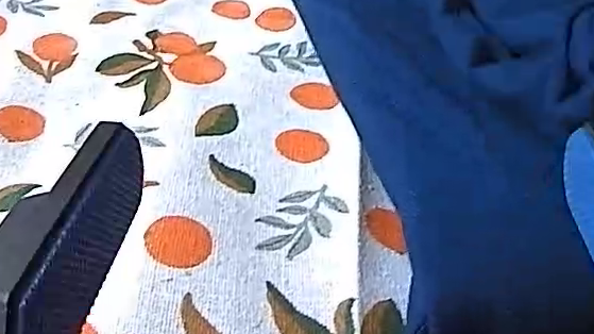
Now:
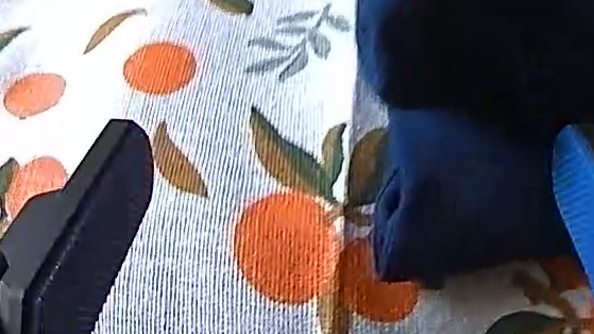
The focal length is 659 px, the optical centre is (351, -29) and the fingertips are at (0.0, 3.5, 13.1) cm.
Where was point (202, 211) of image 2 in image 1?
out of view
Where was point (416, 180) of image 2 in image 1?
[438, 325]
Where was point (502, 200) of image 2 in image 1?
out of view
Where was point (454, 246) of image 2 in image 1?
out of view
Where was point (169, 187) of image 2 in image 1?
out of view
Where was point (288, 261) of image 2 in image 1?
out of view
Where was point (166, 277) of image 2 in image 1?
out of view
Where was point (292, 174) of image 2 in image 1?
out of view
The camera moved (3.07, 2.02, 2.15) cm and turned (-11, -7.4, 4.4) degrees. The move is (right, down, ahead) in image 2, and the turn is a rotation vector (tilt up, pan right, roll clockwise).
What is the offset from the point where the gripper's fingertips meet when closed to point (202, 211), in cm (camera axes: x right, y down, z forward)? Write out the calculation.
In image 1: out of view, so can't triangulate
Depth ≈ 14.2 cm
Right of the camera ≈ -3.4 cm
Down from the camera ≈ 5.5 cm
Offset = (right, down, depth) - fingertips = (-3.4, 5.5, 14.2) - (0.0, 3.5, 13.1) = (-3.4, 2.0, 1.1) cm
If I closed now, would that point be between the fingertips? no
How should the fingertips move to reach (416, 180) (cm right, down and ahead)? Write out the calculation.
In image 1: (438, 325)
Lens distortion: too large to triangulate
Depth ≈ 13.3 cm
Right of the camera ≈ 1.4 cm
Down from the camera ≈ 4.4 cm
Offset = (right, down, depth) - fingertips = (1.4, 4.4, 13.3) - (0.0, 3.5, 13.1) = (1.4, 0.9, 0.2) cm
If I closed now, would that point be between the fingertips? yes
